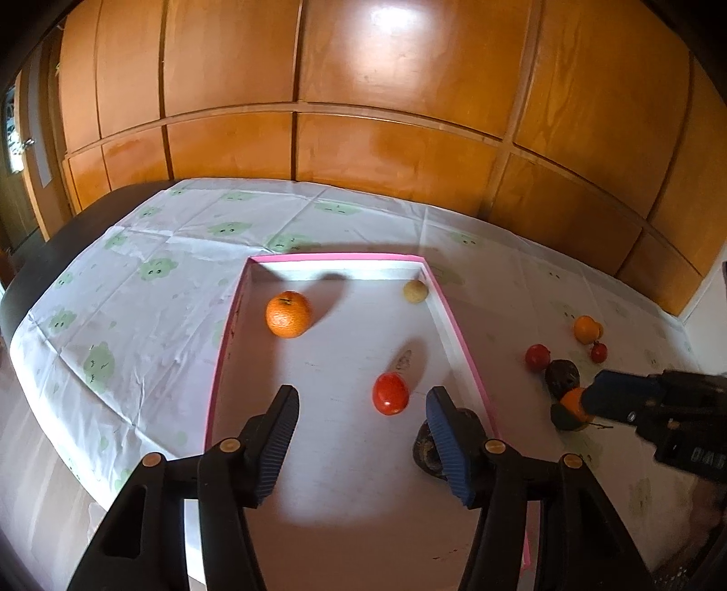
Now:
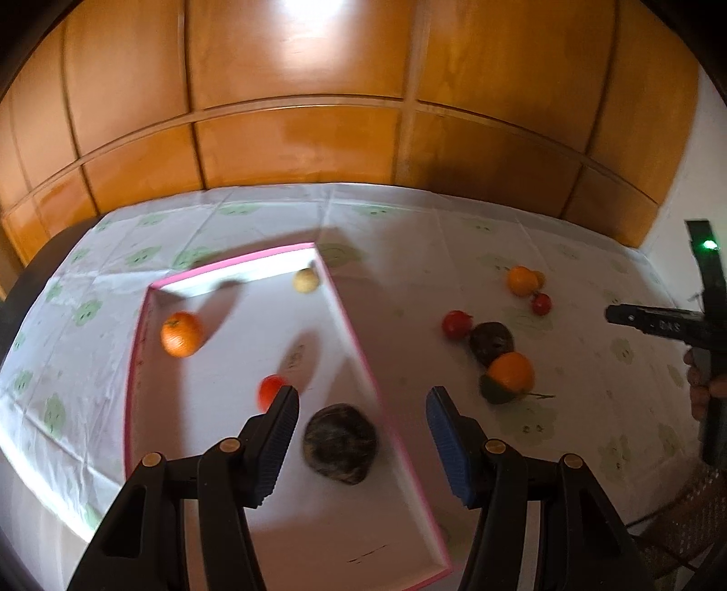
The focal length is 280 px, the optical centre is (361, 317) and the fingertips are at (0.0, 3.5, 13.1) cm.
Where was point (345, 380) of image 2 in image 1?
[448, 390]
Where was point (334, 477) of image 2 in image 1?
[440, 478]
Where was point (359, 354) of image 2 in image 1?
[470, 369]
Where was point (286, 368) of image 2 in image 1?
[394, 369]
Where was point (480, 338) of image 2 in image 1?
[554, 372]
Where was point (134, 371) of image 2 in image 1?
[227, 340]
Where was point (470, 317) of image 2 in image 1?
[549, 353]
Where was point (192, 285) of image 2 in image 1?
[295, 269]
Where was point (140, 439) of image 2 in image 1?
[223, 414]
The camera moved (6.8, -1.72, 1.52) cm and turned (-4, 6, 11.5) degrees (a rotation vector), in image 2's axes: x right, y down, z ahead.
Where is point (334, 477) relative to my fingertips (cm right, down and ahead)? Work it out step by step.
In image 1: (440, 478)
Lens distortion: too large to triangulate
Depth ≈ 14.6 cm
Right of the camera ≈ -1.6 cm
Down from the camera ≈ 9.5 cm
From the fingertips = (right, down, depth) − fingertips = (-1.6, 9.5, 14.6) − (0.0, 3.5, 13.1) = (-1.6, 6.0, 1.5) cm
Is that point where the fingertips would close? no
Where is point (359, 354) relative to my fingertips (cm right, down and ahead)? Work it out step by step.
In image 1: (470, 369)
Lens distortion: too large to triangulate
Depth ≈ 19.1 cm
Right of the camera = (x − centre x) × depth ÷ focal length = (359 − 361) × 19.1 ÷ 280 = -0.1 cm
Down from the camera = (y − centre y) × depth ÷ focal length = (354 − 317) × 19.1 ÷ 280 = 2.5 cm
From the fingertips = (right, down, depth) − fingertips = (-0.1, 2.5, 19.1) − (0.0, 3.5, 13.1) = (-0.1, -1.0, 6.0) cm
Is that point where the fingertips would close? no
